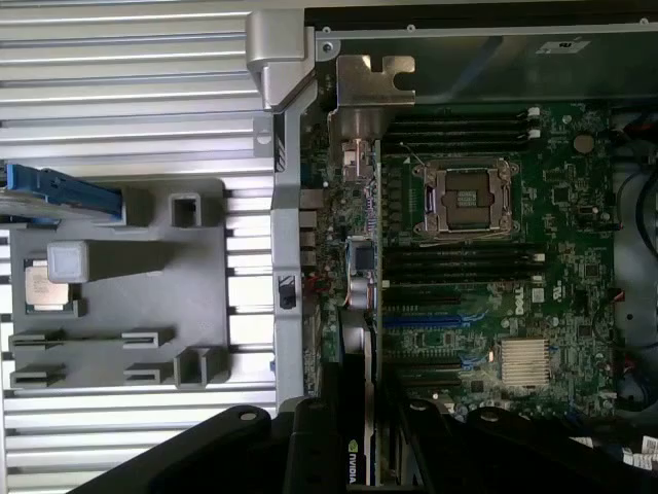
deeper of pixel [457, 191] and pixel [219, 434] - pixel [457, 191]
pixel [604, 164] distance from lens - 0.387 metres
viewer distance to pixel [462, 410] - 0.388 metres
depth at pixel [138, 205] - 0.390 metres
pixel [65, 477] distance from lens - 0.420 metres
